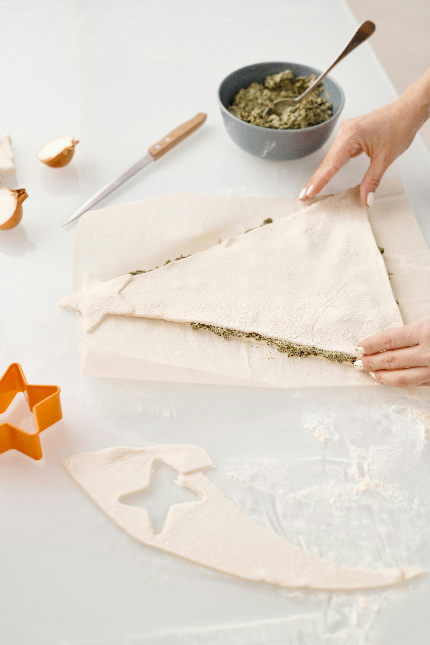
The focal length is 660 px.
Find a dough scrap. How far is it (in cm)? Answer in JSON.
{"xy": [212, 522], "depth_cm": 51.9}
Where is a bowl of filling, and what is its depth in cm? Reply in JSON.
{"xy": [274, 126], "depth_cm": 71.4}
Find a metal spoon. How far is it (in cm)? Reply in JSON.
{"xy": [347, 48], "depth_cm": 70.9}
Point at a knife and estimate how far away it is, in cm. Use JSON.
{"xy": [141, 162], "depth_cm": 74.3}
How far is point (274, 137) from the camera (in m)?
0.704
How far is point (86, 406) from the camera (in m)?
0.578
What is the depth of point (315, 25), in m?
0.929
